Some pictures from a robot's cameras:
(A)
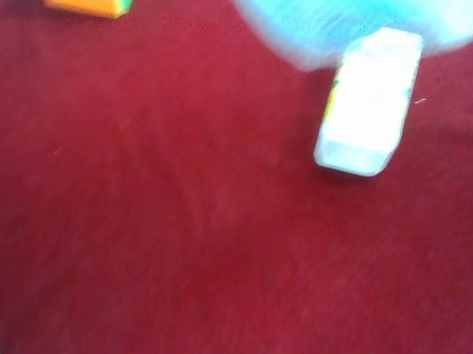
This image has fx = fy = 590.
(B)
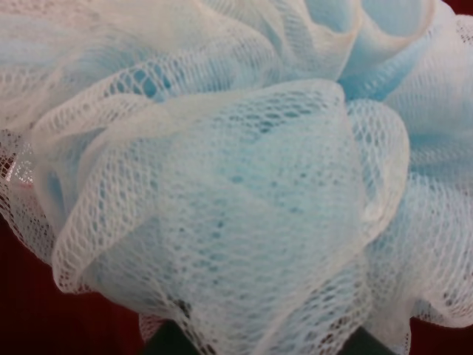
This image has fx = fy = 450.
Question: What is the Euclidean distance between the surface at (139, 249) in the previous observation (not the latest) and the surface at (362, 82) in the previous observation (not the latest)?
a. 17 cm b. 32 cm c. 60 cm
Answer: a.

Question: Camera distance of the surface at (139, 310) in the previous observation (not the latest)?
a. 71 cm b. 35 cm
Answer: b.

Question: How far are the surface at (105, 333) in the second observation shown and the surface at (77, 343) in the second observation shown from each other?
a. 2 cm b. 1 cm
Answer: a.

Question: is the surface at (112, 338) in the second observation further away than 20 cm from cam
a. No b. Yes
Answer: b.

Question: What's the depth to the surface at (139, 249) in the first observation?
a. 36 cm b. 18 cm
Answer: a.

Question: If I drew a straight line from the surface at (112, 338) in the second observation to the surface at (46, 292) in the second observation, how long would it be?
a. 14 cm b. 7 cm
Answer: b.

